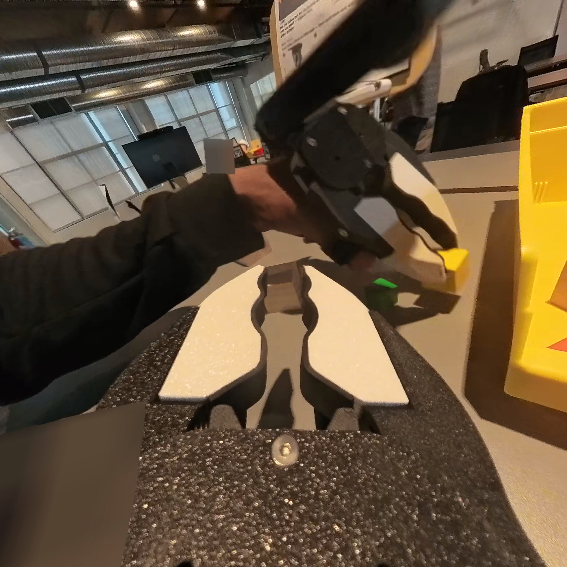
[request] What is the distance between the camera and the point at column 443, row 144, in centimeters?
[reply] 220.7 centimeters.
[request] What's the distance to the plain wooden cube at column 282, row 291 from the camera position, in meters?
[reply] 0.119 meters or so.
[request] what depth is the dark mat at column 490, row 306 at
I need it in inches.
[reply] The depth is 7.6 inches.
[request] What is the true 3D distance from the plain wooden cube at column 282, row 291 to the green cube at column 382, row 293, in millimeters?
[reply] Somewhere around 130 millimeters.
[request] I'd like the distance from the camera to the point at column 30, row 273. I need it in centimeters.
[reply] Around 20.8 centimeters.
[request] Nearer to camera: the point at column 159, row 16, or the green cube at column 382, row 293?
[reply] That would be the green cube at column 382, row 293.
